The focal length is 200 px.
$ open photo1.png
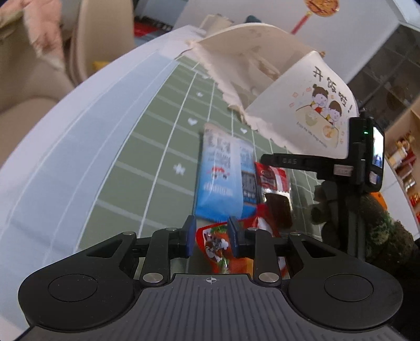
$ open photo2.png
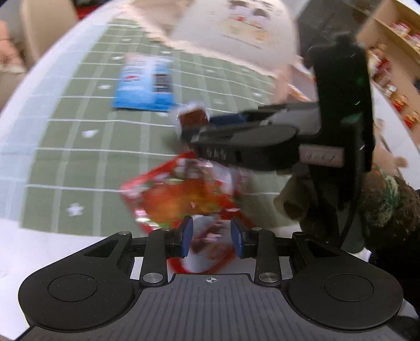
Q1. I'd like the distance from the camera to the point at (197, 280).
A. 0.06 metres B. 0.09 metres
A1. A. 0.06 metres

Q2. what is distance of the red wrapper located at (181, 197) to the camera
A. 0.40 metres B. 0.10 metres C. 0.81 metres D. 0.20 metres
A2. D. 0.20 metres

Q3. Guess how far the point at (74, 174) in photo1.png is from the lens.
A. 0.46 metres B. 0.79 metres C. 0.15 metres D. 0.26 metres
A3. C. 0.15 metres

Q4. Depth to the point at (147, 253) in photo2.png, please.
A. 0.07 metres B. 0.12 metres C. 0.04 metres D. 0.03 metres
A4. A. 0.07 metres

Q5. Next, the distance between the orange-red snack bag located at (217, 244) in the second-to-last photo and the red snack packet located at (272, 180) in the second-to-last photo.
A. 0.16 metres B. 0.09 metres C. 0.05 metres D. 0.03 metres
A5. A. 0.16 metres

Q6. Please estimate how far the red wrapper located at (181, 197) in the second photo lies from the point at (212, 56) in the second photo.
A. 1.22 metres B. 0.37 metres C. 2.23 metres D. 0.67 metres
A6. B. 0.37 metres

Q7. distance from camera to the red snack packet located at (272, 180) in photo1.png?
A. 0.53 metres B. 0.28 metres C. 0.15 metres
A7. B. 0.28 metres

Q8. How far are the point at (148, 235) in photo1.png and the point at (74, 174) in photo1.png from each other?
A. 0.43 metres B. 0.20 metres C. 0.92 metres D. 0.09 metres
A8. D. 0.09 metres

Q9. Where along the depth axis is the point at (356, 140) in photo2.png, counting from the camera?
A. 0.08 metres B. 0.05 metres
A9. A. 0.08 metres

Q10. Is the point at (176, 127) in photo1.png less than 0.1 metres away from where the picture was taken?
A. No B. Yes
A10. A. No

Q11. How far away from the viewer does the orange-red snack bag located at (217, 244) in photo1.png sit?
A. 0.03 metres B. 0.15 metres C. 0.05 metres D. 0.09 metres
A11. B. 0.15 metres

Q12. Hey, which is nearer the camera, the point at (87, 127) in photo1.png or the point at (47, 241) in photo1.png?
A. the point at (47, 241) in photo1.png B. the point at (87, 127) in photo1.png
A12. A. the point at (47, 241) in photo1.png

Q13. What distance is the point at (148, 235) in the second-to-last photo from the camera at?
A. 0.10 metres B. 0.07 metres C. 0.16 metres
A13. C. 0.16 metres

